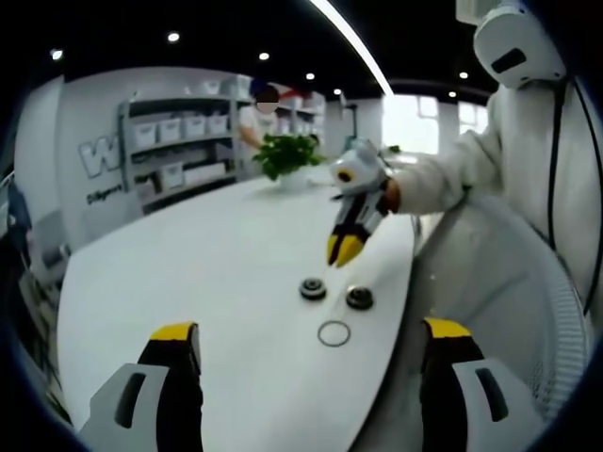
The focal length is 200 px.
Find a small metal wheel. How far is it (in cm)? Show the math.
Location: (313, 289)
Opposite edges: (299, 289), (325, 289)
Apparent span = 325 - 299 = 26 px
Real span: about 4.2 cm
Distance = focal length * real span / apparent span = 200 * 4.2 / 26 = 32.3 cm
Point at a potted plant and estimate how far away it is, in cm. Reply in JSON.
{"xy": [285, 154], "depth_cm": 89.2}
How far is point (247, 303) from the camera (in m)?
0.304
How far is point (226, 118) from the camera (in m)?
2.104
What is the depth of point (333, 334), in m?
0.245
